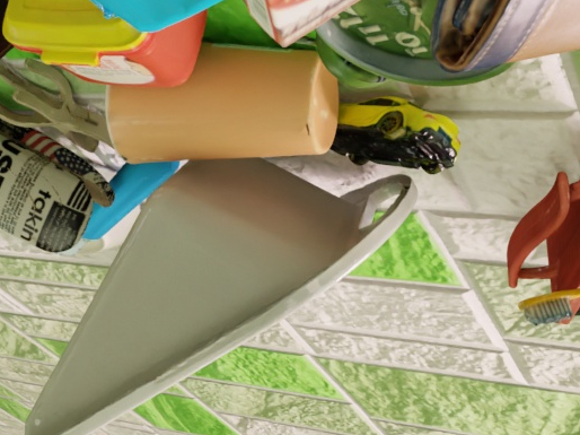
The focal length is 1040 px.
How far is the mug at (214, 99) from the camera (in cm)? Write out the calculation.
Opposite edges: (106, 106), (339, 97)
Physical size across the line of sight ≈ 13.8 cm
Size in pixels = √((339 - 106)² + (106 - 97)²) = 233 px
Distance from the camera = focal length × physical size / size in pixels = 1040 × 13.8 / 233 = 61.6 cm
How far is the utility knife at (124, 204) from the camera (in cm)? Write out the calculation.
Opposite edges: (156, 162), (67, 255)
Physical size across the line of sight ≈ 10.1 cm
Size in pixels = √((156 - 67)² + (255 - 162)²) = 129 px
Distance from the camera = focal length × physical size / size in pixels = 1040 × 10.1 / 129 = 81.4 cm
